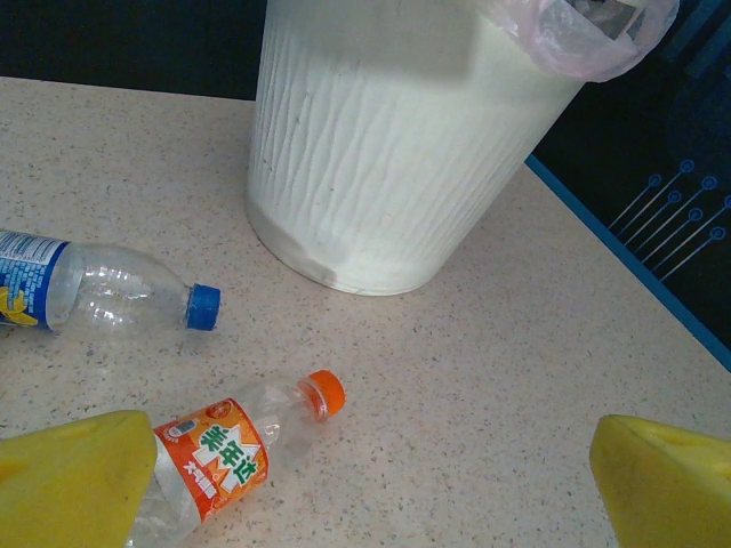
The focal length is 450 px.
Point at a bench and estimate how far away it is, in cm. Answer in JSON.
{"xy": [514, 378], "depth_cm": 40.2}
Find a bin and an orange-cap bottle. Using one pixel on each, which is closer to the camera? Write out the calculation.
Bin: pixel (377, 171), depth ≈ 30.3 cm
Orange-cap bottle: pixel (227, 451), depth ≈ 22.3 cm
Compare the depths: 22.3 < 30.3
Closer to the camera: orange-cap bottle
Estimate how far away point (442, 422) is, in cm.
34.4
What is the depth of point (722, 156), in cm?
56.5
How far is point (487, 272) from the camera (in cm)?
49.7
